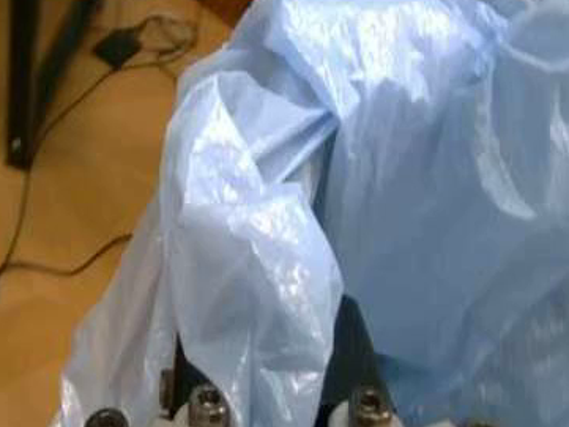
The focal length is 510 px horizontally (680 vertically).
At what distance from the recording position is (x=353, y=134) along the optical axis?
11.8 centimetres

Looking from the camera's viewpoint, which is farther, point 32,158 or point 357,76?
point 32,158

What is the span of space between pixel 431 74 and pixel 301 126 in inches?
1.41

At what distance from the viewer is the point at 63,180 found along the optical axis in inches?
47.85

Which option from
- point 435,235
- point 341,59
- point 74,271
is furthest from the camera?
point 74,271

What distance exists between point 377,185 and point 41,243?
3.627ft

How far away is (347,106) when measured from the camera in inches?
4.54

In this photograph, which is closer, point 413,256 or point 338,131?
point 338,131

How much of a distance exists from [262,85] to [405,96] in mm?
33

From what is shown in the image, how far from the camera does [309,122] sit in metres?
0.113

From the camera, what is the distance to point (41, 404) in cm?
87.2

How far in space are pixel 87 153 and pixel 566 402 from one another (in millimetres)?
1293

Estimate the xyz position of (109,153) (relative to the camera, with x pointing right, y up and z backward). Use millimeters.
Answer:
(-468, 121, -1336)

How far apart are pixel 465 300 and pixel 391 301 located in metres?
0.019

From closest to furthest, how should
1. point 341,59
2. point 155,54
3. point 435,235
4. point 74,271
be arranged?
point 341,59
point 435,235
point 74,271
point 155,54

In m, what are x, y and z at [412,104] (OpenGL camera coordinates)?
(0.029, 0.018, -0.124)

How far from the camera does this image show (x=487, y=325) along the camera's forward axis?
0.474ft

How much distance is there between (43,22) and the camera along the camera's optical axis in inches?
61.57

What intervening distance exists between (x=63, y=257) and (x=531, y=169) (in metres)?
1.103

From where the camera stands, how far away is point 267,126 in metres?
0.109

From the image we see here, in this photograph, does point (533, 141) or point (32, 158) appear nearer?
point (533, 141)

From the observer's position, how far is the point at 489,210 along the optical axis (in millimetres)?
129

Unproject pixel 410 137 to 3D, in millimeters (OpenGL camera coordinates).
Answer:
(29, 13, -127)
